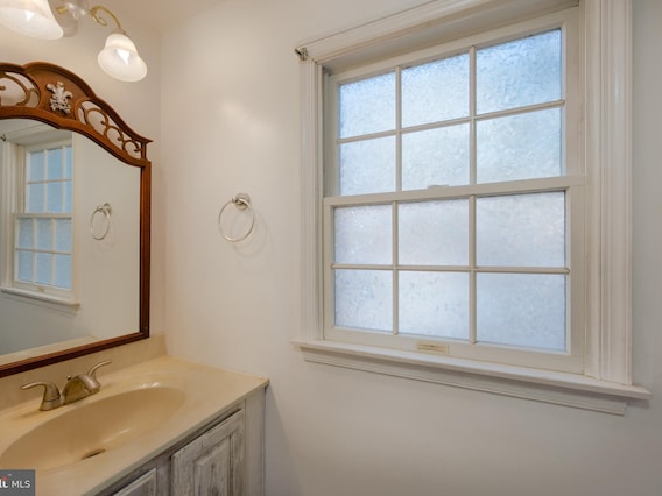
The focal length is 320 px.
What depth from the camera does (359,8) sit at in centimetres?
121

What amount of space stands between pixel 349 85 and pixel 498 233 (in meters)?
0.84

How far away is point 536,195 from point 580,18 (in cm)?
55

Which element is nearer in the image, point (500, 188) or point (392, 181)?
point (500, 188)

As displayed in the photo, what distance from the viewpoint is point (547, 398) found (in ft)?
3.24

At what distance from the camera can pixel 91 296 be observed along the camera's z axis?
136cm

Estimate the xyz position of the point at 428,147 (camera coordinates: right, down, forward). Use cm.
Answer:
(36, -37, 120)

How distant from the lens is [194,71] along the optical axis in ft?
5.12

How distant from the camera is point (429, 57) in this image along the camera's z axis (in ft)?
3.92

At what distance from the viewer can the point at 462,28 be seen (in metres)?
1.11

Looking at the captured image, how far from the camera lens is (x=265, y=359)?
4.62 ft

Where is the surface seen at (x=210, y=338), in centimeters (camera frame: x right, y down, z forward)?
(-57, 43, 153)

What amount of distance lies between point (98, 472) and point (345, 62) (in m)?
1.55

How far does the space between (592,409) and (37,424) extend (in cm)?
174

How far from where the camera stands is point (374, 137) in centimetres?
128

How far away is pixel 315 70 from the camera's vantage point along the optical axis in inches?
50.6

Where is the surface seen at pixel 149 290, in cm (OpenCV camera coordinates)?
(-89, 21, 158)

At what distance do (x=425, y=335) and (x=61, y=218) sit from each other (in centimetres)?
148

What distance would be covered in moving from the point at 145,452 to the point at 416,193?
117cm

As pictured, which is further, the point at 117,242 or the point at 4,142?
the point at 117,242
